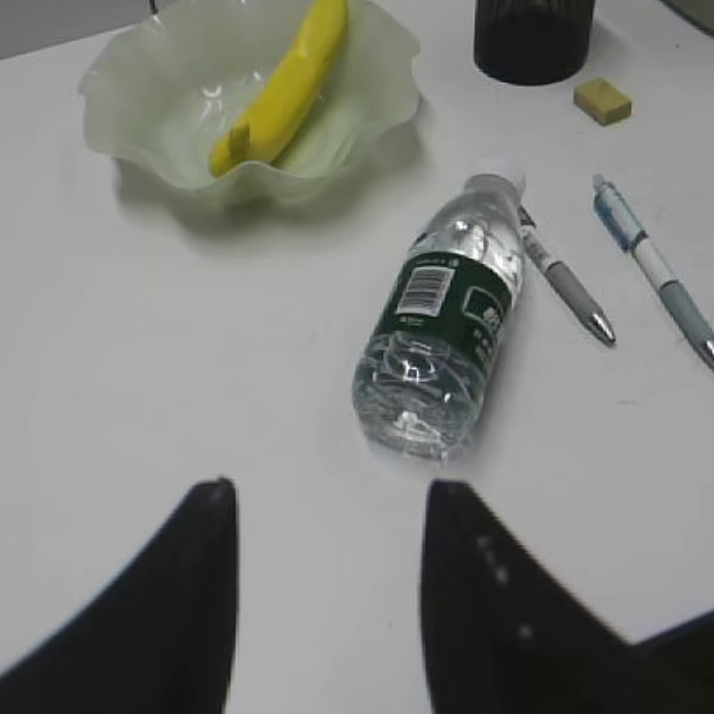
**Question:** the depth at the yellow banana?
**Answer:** About 0.52 m from the camera.

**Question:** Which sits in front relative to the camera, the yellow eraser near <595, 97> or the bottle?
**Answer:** The bottle is closest.

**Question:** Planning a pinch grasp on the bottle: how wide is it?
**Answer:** Maybe 0.05 m.

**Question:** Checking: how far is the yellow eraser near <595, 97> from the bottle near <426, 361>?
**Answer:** It's about 0.28 m.

